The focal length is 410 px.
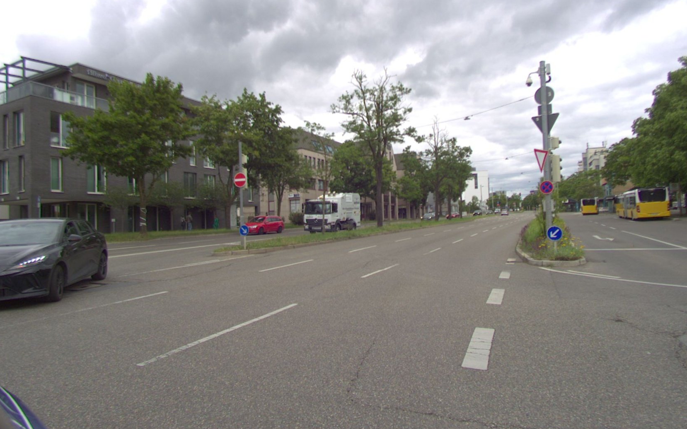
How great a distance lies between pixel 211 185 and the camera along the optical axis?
44.4 metres

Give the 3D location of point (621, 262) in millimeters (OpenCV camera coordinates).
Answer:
(7893, 1327, 11626)

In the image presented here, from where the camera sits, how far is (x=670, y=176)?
36944 mm

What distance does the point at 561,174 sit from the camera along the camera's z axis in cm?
1214

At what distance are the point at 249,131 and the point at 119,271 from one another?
2638 cm

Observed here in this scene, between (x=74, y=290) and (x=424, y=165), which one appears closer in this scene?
(x=74, y=290)

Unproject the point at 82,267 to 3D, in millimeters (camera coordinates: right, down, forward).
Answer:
(-5584, 1101, 8969)

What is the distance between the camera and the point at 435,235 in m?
29.1

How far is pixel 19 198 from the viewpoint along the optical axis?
3244cm

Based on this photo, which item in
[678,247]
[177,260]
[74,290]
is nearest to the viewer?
[74,290]

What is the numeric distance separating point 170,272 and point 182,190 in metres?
28.0

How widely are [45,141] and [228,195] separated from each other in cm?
1405

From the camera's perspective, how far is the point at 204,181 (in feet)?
144

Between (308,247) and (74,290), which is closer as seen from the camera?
(74,290)

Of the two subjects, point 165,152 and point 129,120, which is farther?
point 165,152

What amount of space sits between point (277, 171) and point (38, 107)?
60.3ft

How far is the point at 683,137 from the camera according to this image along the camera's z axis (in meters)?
36.2

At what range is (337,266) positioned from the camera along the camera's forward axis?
38.5 feet

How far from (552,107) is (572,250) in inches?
189

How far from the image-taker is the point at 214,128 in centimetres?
3392

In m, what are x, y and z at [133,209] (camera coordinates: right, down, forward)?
(-20.10, -0.51, 39.98)

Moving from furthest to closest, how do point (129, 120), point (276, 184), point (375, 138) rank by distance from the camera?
point (276, 184), point (375, 138), point (129, 120)

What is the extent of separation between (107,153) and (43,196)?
13.3 m
